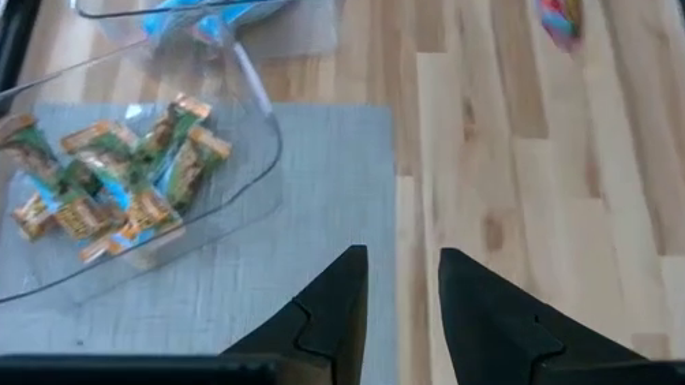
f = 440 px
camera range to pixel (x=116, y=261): 41.4 centimetres
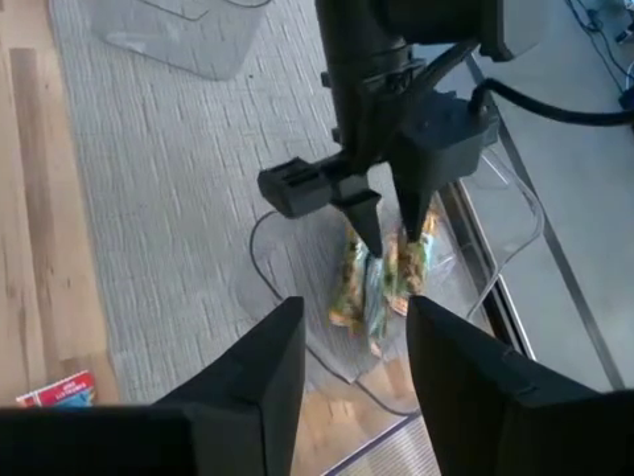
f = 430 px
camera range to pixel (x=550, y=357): 164.6 centimetres
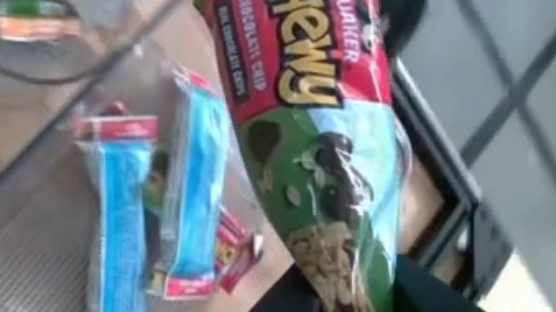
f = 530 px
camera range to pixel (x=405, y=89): 44.4 centimetres
